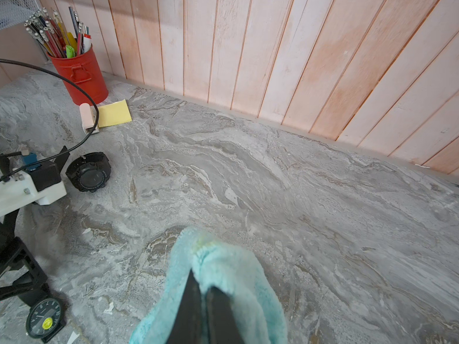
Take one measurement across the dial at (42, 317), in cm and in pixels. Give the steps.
True span ≈ 4.1 cm
Endpoints: (29, 311), (58, 324)
Span in the image = √((58 − 29)² + (324 − 311)²) = 32 px
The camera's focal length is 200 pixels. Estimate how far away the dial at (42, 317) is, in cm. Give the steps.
Depth = focal length × true span ÷ span in the image = 200 × 4.1 ÷ 32 = 25.6 cm
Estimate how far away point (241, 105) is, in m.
0.534
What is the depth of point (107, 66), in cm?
63.2
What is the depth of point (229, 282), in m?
0.078
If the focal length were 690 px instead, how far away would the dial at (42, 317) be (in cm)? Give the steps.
Depth = focal length × true span ÷ span in the image = 690 × 4.1 ÷ 32 = 88.4 cm
